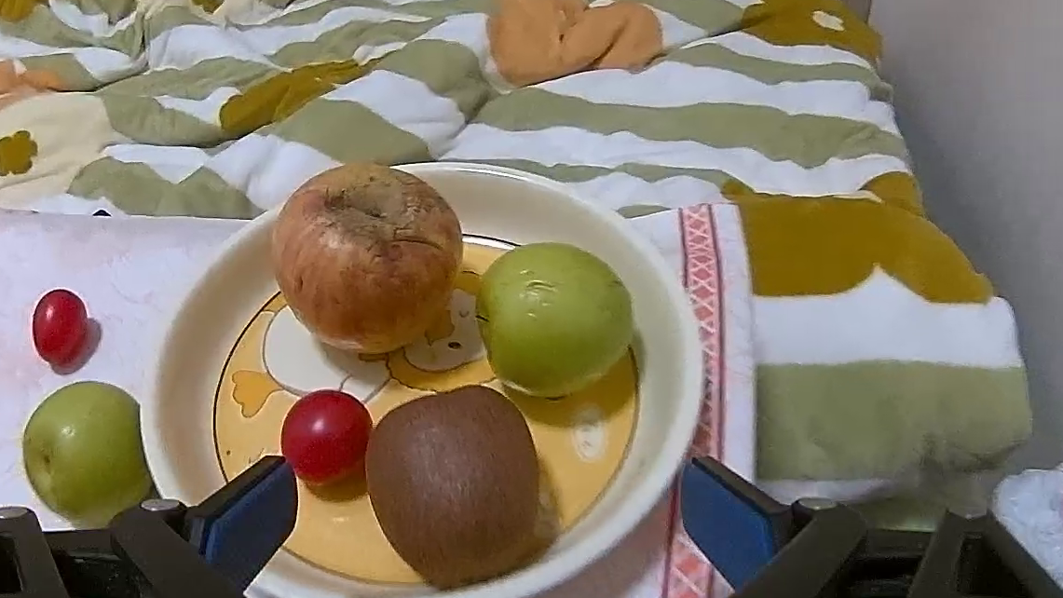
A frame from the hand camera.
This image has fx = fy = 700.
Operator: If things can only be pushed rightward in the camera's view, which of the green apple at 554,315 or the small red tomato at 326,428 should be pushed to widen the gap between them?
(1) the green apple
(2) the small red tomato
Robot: (1)
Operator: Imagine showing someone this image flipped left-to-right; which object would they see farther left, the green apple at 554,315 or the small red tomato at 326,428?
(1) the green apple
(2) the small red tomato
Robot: (1)
